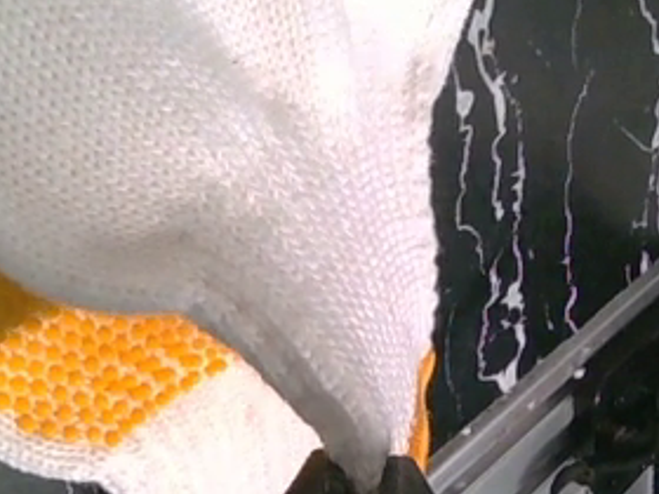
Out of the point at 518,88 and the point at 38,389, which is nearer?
the point at 38,389

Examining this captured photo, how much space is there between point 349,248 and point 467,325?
0.150m

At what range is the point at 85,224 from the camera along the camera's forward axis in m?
0.126

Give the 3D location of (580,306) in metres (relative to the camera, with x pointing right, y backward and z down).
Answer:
(0.087, -0.317, 0.021)

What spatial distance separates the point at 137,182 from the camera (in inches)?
5.00

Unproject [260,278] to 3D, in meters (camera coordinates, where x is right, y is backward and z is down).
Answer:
(-0.009, -0.126, 0.004)

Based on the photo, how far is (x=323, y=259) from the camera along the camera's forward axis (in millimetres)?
127

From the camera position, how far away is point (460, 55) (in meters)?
0.238

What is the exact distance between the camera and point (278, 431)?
0.691 ft

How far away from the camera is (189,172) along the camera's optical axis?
0.420 feet

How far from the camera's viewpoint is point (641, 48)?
0.299m

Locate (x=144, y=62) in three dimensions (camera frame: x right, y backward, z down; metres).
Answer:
(-0.025, -0.129, -0.025)

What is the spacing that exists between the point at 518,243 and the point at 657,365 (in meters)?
0.114

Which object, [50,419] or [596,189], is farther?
[596,189]

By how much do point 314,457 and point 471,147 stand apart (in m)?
0.134

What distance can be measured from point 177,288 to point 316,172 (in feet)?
0.082

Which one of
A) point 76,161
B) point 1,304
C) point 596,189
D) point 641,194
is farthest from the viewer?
point 641,194

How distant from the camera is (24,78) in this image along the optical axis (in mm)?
123

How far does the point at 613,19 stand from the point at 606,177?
5.1cm

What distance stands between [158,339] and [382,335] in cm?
6.6

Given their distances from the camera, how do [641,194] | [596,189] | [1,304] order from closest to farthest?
[1,304] → [596,189] → [641,194]

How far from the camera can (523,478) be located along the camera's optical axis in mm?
319

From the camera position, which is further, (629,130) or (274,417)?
(629,130)
